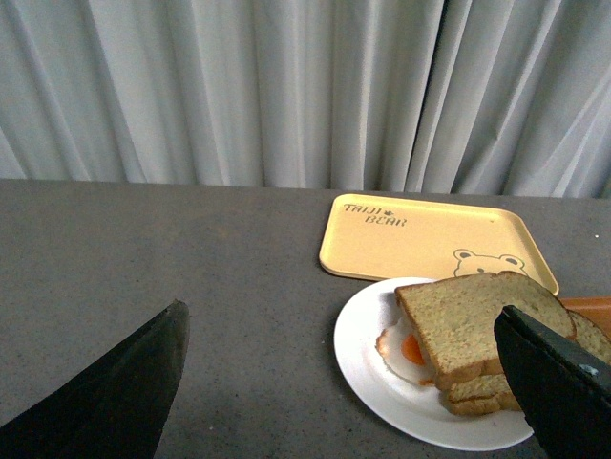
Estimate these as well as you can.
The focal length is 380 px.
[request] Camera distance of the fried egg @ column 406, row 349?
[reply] around 15.2 inches
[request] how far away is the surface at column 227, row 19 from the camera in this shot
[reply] around 23.4 inches
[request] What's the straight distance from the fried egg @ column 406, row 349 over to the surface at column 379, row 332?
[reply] around 1.5 inches
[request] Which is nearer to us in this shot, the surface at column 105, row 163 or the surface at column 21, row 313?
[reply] the surface at column 21, row 313
